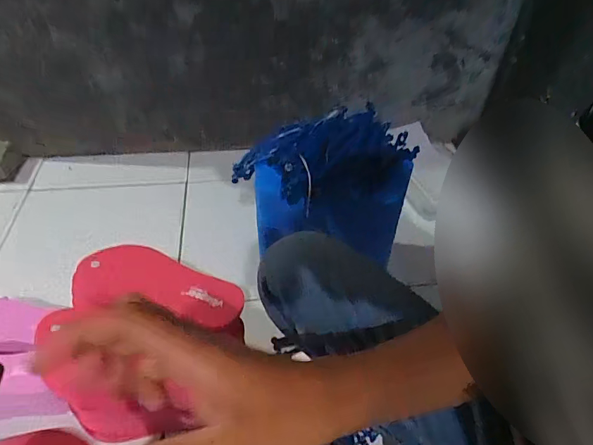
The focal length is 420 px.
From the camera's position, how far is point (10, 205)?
40.52 inches

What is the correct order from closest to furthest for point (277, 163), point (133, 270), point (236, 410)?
1. point (236, 410)
2. point (133, 270)
3. point (277, 163)

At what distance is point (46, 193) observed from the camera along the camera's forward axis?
1.035m

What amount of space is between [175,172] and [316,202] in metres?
0.592

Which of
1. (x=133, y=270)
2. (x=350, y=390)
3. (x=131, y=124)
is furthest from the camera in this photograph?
(x=131, y=124)

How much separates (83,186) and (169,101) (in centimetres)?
31.4

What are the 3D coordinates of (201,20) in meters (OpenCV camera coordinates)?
(-0.230, -0.490, 1.015)

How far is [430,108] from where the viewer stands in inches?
43.99

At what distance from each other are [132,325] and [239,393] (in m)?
0.060

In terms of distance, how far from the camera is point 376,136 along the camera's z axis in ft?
2.332

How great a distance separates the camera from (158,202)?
1114 mm

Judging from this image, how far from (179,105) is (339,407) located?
1.094 m

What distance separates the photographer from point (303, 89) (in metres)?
1.179

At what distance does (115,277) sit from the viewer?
0.603 m

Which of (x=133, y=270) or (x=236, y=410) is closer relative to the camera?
(x=236, y=410)

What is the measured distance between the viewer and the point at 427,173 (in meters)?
1.174

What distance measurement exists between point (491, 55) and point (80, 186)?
1080 millimetres

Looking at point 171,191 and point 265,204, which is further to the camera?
point 171,191

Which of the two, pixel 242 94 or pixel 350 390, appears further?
pixel 242 94

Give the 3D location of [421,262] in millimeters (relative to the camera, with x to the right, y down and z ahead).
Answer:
(279, 90, 933)

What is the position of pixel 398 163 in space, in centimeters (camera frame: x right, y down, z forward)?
(17.2, -9.9, 70.4)

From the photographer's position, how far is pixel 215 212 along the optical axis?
1.075 metres

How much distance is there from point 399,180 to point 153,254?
0.410 metres
